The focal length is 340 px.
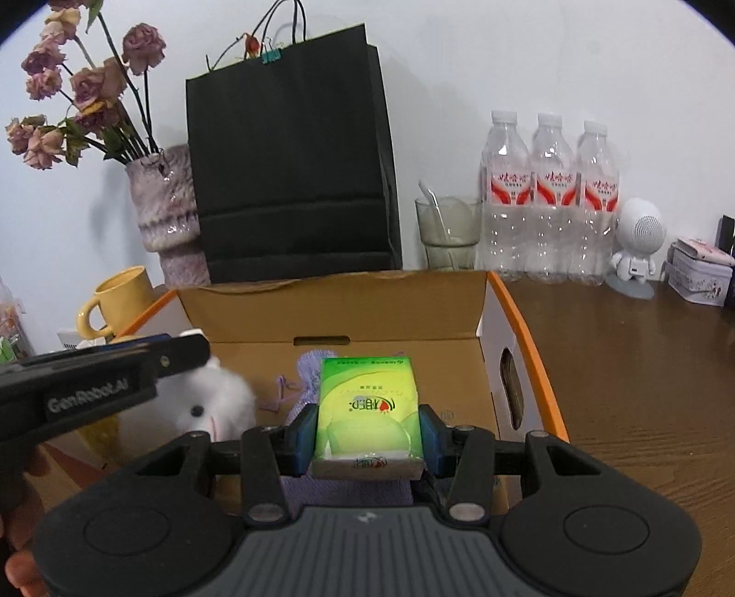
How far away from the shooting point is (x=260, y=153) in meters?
0.347

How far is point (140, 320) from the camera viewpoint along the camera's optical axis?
0.277 meters

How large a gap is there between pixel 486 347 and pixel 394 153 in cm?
29.7

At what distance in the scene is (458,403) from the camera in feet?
0.820

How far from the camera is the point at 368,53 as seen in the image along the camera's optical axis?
10.26 inches

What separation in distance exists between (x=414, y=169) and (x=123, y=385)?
0.436 metres

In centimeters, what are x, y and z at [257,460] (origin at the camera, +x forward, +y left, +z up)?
(7.5, 2.7, -3.1)

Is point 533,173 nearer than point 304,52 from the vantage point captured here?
No

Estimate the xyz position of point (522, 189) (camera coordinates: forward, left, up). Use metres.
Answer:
(0.357, -0.185, 0.170)

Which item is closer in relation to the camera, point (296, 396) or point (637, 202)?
point (296, 396)

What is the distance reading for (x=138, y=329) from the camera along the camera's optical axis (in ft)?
0.895

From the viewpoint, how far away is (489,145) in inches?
14.17

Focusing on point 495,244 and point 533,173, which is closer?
point 533,173

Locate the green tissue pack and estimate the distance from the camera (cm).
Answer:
[365, 409], 13.1 cm

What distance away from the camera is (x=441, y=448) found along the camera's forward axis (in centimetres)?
9.6

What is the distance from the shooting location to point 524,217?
1.242 feet

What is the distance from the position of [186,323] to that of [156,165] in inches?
9.43

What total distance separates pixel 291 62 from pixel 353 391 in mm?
365
